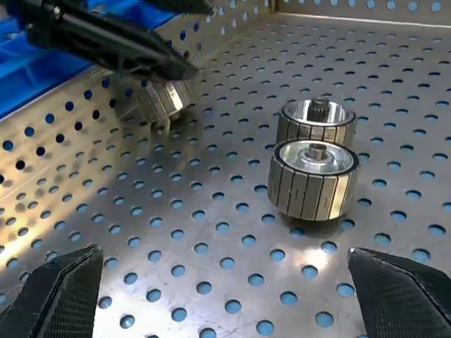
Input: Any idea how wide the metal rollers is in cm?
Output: About 3.4 cm.
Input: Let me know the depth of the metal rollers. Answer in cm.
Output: About 14.8 cm.
